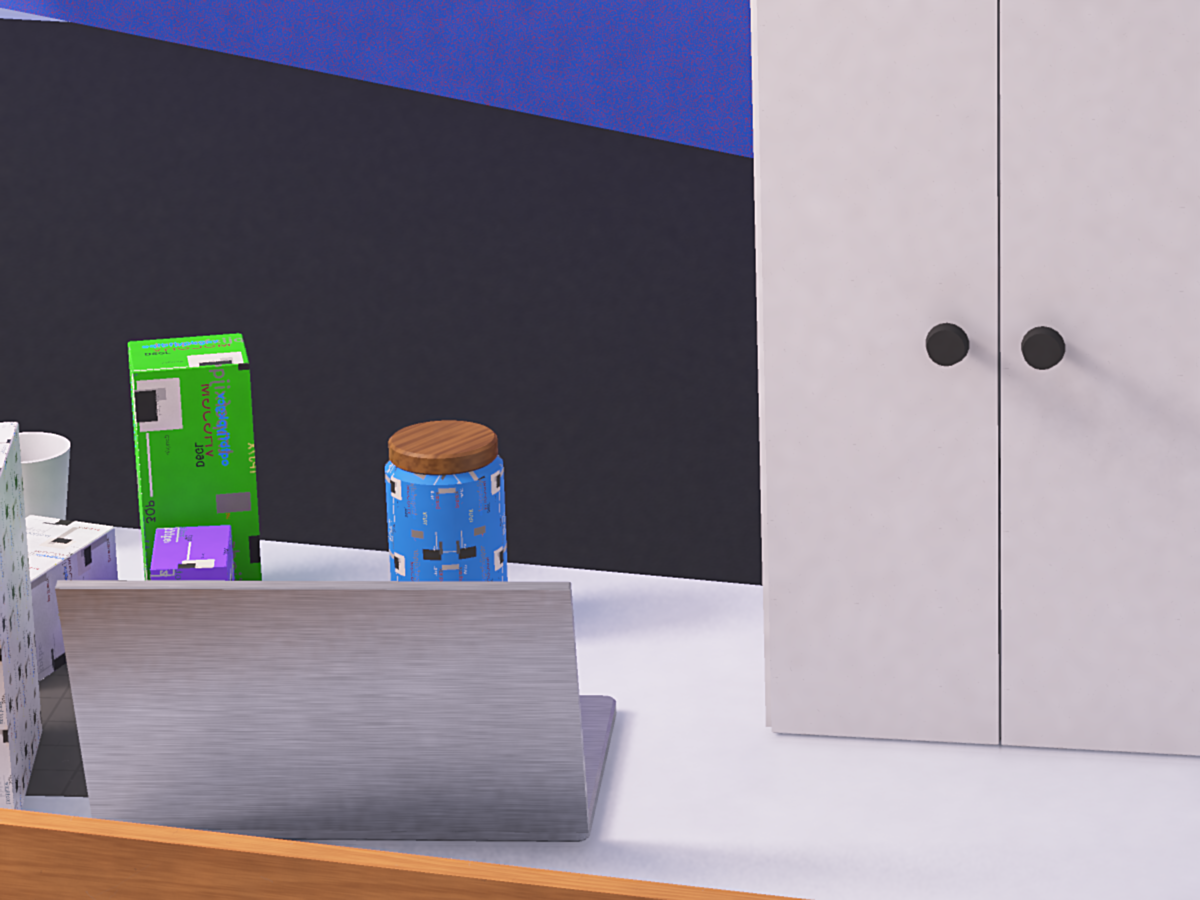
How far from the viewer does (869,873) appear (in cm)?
276.3

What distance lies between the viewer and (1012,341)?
284.3 cm

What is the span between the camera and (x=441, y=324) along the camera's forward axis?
632.6 centimetres

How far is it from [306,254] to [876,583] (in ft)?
12.514

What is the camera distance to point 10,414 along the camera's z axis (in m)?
6.017

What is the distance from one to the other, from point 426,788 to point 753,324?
3516 mm

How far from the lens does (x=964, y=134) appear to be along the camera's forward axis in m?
2.804

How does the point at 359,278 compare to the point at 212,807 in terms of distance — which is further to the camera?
the point at 359,278

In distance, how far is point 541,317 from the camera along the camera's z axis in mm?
6342

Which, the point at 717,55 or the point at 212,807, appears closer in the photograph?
the point at 212,807

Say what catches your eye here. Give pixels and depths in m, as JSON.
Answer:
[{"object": "jar", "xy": [446, 504], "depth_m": 3.080}, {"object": "box", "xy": [196, 442], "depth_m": 3.154}]

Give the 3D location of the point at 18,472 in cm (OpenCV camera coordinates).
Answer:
(-37.6, 1.5, 293.4)

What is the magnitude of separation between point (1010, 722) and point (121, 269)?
384.1 cm

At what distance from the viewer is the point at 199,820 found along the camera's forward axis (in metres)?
2.831

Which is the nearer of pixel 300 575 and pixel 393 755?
pixel 393 755

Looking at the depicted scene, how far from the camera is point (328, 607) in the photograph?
272.2cm

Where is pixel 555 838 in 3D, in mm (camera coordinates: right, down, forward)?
(-28, 242, 2817)

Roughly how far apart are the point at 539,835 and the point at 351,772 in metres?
0.124
